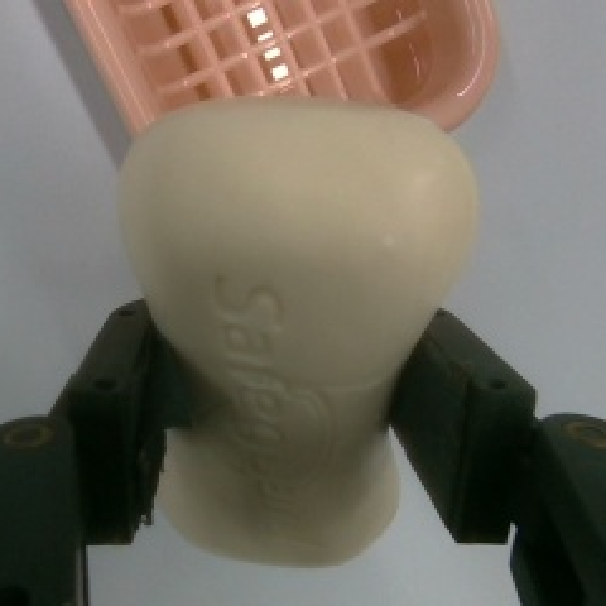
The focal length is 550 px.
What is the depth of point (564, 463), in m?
0.063
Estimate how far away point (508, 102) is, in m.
0.161
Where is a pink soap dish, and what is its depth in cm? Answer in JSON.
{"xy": [299, 49], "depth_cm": 14.5}
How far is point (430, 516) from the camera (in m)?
0.194
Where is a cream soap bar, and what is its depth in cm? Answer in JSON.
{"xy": [296, 314], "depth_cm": 7.6}
